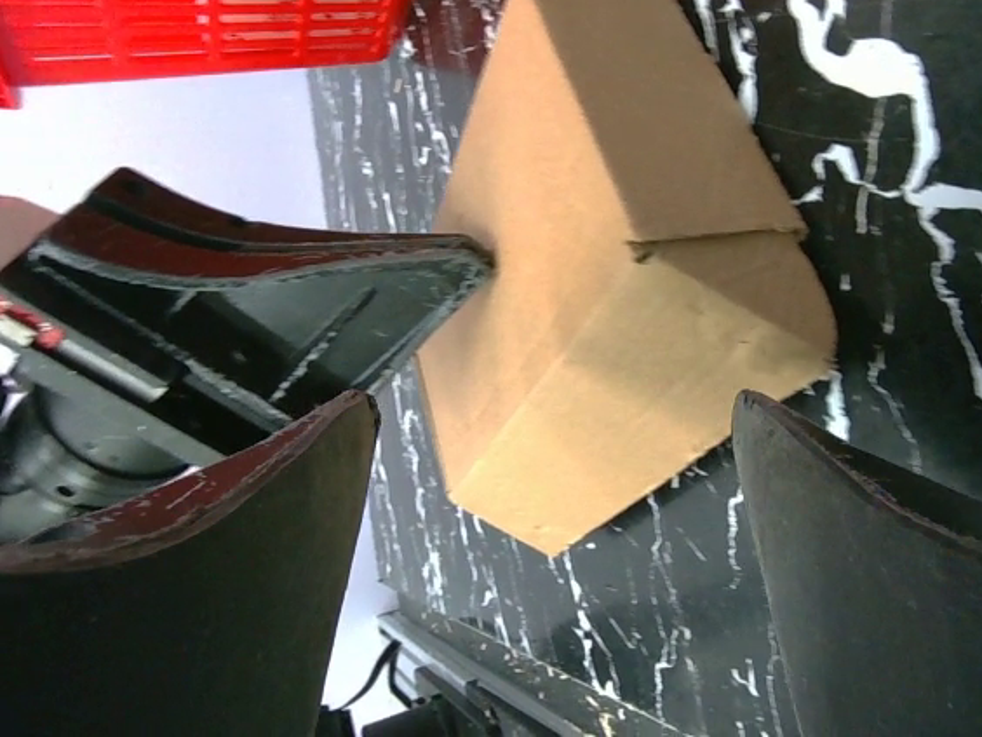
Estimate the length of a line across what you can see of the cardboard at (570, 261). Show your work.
Actual span ≈ 12.6 cm
Edges: (473, 105), (694, 458)
Span in the image = √((694 - 473)² + (458 - 105)²) = 416 px
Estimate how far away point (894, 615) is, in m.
0.079
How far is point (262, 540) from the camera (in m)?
0.092
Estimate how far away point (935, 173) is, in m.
0.136
